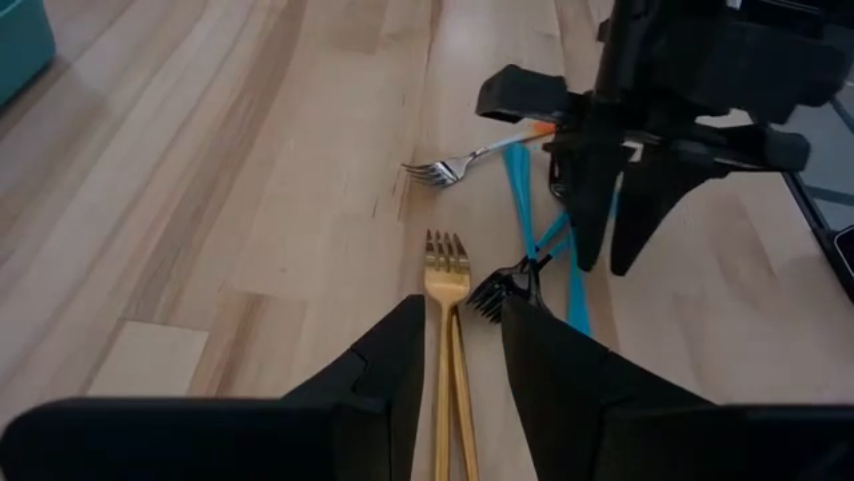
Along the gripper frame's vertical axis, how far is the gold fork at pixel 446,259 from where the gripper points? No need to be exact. 4 cm down
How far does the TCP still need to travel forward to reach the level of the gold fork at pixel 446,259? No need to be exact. 14 cm
